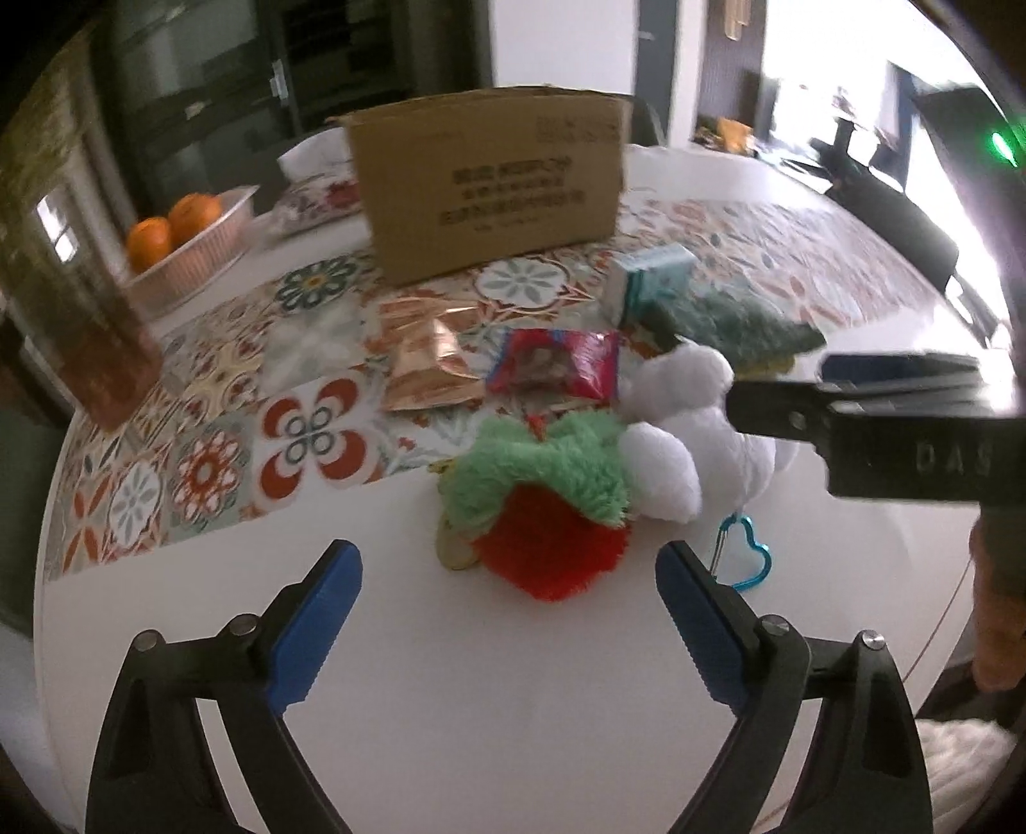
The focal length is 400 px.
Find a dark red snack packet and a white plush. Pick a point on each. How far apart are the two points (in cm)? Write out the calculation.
Dark red snack packet: at (575, 363), depth ≈ 22.5 cm
White plush: at (689, 464), depth ≈ 15.0 cm
Offset in the image plane ≈ 6.5 cm
Depth offset = 22.5 − 15.0 = 7.5 cm
Distance = √(offset in the image plane² + depth offset²) = √(6.5² + 7.5²) = 9.9 cm
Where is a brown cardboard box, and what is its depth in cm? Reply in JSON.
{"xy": [482, 175], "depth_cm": 26.2}
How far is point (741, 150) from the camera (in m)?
1.830
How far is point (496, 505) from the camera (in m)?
0.146
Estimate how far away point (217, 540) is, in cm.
19.6
